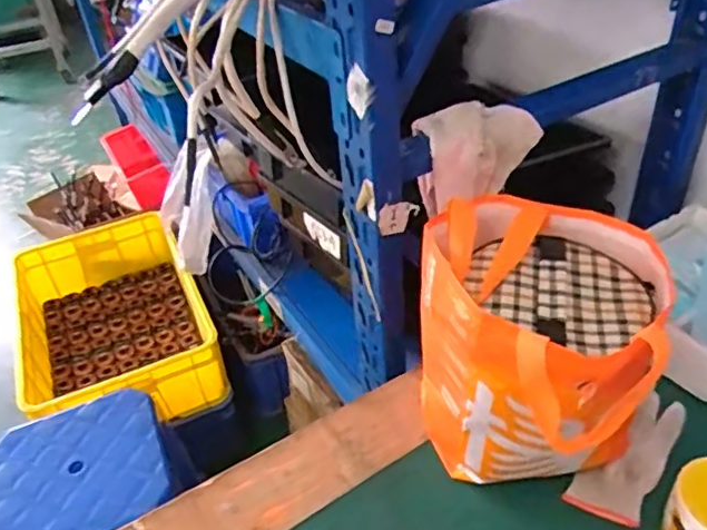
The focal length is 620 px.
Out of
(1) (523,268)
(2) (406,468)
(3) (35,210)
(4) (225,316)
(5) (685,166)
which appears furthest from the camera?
(3) (35,210)

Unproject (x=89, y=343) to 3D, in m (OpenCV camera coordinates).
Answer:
(-0.690, 0.205, 1.609)

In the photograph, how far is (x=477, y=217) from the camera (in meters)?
0.678

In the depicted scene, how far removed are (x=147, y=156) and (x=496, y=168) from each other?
5.930 feet

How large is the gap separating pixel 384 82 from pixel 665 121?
615 millimetres

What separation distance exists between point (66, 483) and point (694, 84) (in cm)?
118.4

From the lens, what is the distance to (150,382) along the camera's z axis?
1.315m

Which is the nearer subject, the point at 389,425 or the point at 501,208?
the point at 501,208

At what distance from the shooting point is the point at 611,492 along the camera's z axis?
2.196ft

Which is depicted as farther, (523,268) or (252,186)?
(252,186)

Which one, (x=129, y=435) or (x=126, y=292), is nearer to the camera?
(x=129, y=435)

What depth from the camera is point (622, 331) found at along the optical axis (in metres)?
0.572

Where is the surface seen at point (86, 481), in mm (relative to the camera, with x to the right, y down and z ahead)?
(-438, 355, 1009)

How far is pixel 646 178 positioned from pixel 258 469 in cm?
82.8

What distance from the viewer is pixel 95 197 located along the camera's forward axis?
6.440ft

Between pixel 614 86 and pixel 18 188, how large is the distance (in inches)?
98.38

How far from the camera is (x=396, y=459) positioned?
0.725 meters

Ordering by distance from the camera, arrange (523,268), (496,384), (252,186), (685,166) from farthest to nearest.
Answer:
(252,186) → (685,166) → (523,268) → (496,384)

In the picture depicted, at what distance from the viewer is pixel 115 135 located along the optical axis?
2.193 metres

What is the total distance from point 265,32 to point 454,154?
262 millimetres

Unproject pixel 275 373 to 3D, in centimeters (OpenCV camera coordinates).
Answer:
(-19.2, 26.7, 152.9)

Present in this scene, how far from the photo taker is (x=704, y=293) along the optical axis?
0.809m

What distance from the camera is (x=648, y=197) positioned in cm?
112.2
